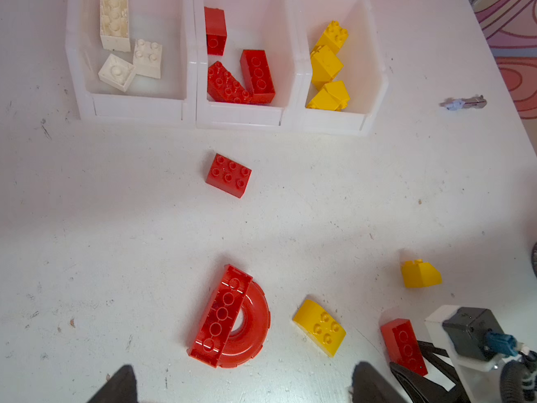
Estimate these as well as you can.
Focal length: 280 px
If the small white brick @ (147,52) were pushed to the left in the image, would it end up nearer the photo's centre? no
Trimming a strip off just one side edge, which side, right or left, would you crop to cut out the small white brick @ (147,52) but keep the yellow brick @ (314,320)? left
